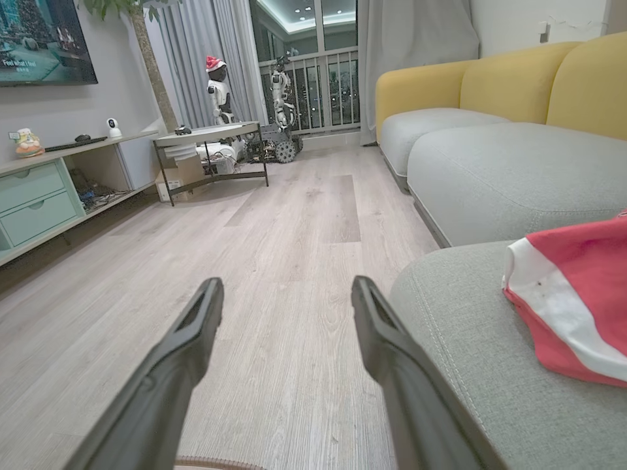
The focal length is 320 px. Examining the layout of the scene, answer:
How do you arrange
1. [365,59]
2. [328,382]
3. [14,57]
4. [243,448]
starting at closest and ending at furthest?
[243,448] < [328,382] < [14,57] < [365,59]

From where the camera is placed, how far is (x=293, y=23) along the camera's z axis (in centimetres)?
362.7

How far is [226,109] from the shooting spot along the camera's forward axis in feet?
11.053

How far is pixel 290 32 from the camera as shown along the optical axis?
144.03 inches

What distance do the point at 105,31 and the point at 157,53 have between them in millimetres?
584

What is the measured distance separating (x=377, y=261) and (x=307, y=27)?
3.406 meters

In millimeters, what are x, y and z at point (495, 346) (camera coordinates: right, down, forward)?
(173, 107, 327)

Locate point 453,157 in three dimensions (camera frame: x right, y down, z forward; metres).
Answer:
(0.472, -0.262, 1.153)

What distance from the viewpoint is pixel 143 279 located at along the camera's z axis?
51.42 inches

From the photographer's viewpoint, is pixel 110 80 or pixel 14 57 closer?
pixel 14 57

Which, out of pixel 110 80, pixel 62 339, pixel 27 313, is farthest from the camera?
pixel 110 80

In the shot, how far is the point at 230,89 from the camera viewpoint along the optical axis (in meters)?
3.591

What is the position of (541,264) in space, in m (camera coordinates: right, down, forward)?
(0.197, 0.026, 0.300)

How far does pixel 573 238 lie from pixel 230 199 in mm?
2142

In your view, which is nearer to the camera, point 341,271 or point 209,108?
point 341,271

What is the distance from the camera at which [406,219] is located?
1.576 m

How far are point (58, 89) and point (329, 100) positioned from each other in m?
2.707

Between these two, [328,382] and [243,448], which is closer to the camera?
[243,448]

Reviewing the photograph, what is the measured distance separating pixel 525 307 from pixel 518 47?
2765 mm

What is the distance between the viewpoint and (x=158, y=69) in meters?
2.622

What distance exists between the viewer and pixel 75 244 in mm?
1799

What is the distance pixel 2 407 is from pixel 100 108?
220.6 cm

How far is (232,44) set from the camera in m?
3.416
